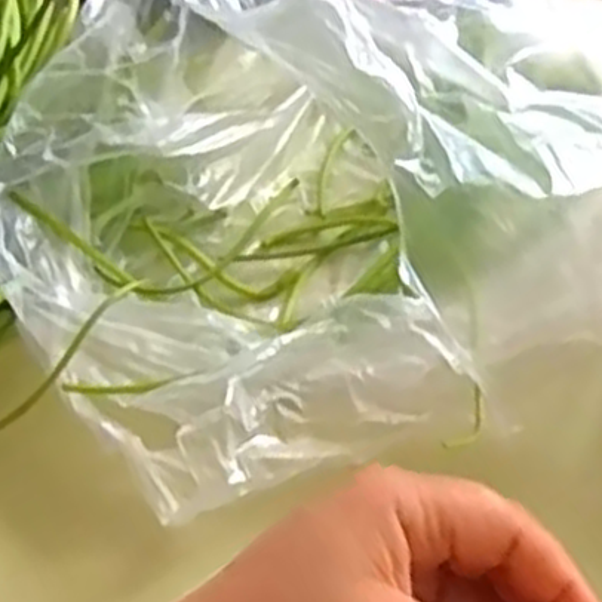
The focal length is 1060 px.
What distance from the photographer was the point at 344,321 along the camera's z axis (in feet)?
1.50

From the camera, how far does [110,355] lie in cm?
44.7

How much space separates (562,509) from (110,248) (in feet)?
0.76

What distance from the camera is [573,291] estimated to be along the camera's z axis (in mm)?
441

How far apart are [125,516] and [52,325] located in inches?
3.44

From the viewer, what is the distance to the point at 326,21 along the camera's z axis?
456mm

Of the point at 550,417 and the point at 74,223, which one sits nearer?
the point at 550,417

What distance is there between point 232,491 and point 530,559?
0.13m

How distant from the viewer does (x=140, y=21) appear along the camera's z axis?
544mm

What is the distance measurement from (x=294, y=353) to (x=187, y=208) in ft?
0.35

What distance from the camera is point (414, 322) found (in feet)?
1.48

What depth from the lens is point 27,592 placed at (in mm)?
412

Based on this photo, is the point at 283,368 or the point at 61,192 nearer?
the point at 283,368

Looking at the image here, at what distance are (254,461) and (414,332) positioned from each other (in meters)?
0.09

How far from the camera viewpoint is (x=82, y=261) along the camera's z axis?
0.48 metres

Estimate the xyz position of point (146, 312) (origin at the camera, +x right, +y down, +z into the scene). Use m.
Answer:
(-0.066, 0.004, 0.453)

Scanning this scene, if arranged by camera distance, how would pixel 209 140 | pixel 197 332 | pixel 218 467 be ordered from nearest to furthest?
pixel 218 467 < pixel 197 332 < pixel 209 140

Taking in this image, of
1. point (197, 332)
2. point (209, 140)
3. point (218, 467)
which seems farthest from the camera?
point (209, 140)

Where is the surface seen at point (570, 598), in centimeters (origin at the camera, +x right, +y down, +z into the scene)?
(7.9, 8.6, 31.9)

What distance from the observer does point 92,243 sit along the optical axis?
1.605ft

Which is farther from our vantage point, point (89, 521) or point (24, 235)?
point (24, 235)

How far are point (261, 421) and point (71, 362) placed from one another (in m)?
0.09

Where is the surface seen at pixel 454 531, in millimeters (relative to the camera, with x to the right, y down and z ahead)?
(45, 68, 322)
